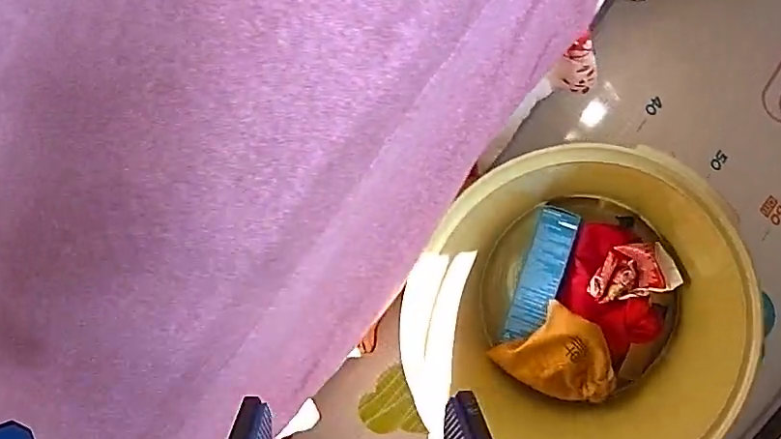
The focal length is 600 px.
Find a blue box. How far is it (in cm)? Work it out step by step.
Position in the image: (539, 272)
Edge pixels: (521, 337), (559, 209)
Apparent size = sqrt((559 - 521)^2 + (337 - 209)^2) = 134 px
Real size ≈ 14.7 cm
Distance = focal length * real size / apparent size = 600 * 14.7 / 134 = 65.8 cm
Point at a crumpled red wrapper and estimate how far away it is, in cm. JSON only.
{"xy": [631, 272], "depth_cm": 57.8}
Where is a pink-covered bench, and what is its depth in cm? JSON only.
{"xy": [180, 1], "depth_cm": 22.5}
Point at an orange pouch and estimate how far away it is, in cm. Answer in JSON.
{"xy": [559, 359], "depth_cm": 58.4}
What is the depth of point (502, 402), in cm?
58.5
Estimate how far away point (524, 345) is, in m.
0.594
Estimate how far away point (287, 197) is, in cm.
24.7
